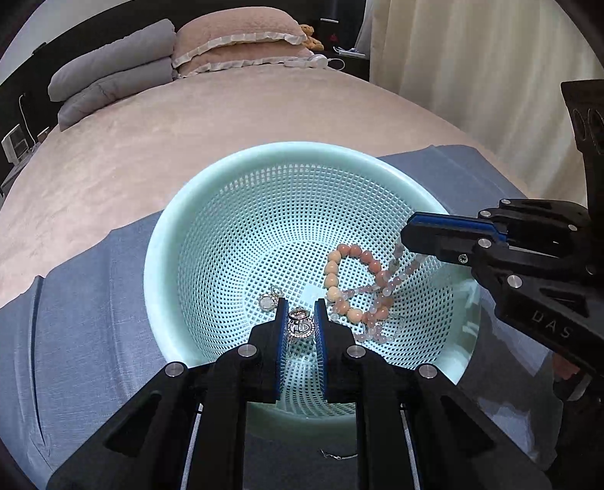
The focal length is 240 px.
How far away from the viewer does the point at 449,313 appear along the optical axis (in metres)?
0.132

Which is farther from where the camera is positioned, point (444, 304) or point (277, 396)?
point (444, 304)

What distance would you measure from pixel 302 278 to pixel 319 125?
1.059 feet

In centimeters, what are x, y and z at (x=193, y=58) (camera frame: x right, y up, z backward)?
(-48.8, 85.5, -74.3)

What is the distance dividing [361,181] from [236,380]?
0.603 ft

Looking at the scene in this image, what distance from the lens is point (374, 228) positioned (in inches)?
8.45

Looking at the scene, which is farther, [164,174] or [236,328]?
[164,174]

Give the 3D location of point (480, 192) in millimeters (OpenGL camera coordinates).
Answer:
(315, 95, -326)

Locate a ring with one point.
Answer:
(300,327)

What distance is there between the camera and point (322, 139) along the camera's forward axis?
36.4 cm

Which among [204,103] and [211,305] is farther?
[204,103]

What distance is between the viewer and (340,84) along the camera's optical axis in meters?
0.659

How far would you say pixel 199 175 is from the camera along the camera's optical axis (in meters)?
0.149

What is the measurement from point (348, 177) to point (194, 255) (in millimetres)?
141

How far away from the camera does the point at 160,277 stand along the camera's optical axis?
0.343 ft

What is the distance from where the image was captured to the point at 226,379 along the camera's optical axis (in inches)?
2.46

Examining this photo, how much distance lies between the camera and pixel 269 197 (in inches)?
7.82

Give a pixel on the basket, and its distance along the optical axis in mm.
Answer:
(193,228), 143 mm

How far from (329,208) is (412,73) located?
138.7 cm

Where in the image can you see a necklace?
(381, 289)
